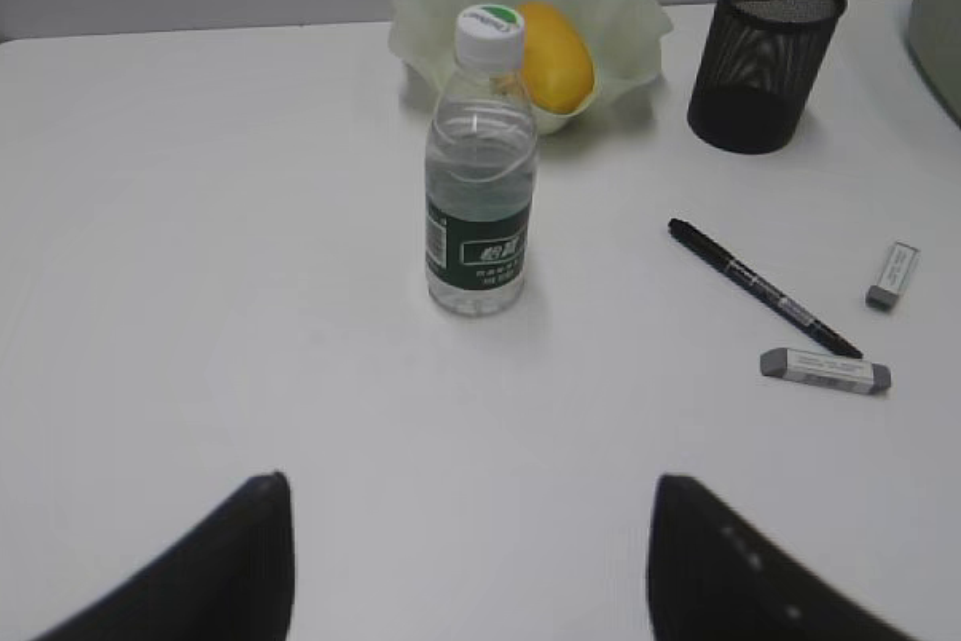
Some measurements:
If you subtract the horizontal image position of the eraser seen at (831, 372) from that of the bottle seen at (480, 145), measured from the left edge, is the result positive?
No.
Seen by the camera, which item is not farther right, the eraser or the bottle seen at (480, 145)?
The bottle.
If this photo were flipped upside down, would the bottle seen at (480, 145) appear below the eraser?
Yes.
